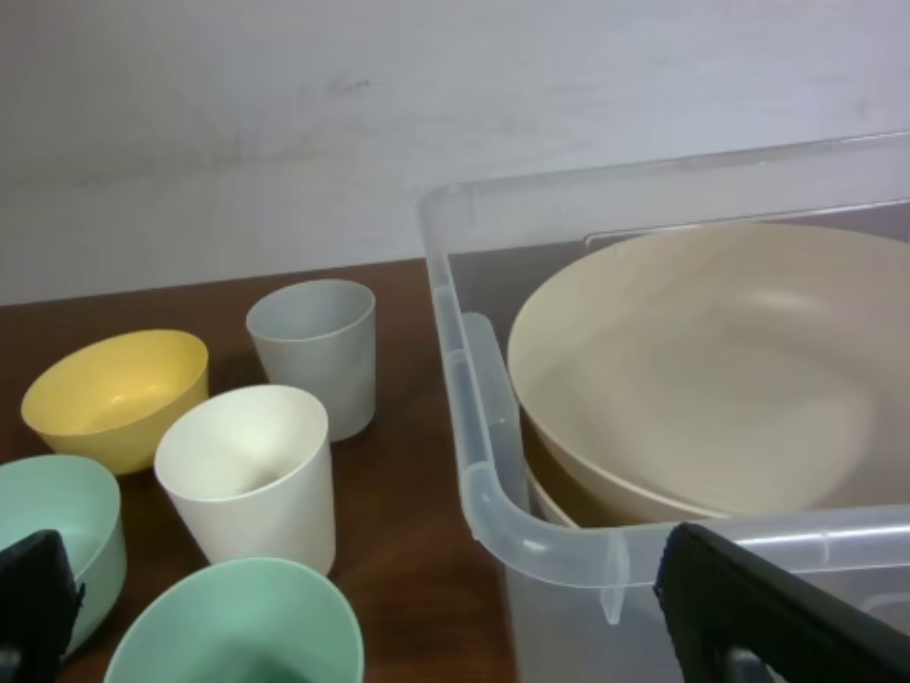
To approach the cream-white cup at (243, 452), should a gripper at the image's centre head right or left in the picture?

Left

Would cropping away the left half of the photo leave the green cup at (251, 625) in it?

No

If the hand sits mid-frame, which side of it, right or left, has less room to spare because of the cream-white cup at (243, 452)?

Left

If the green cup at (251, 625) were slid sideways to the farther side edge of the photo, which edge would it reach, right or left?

Right

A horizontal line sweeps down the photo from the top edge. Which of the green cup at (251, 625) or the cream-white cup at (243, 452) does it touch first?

The cream-white cup

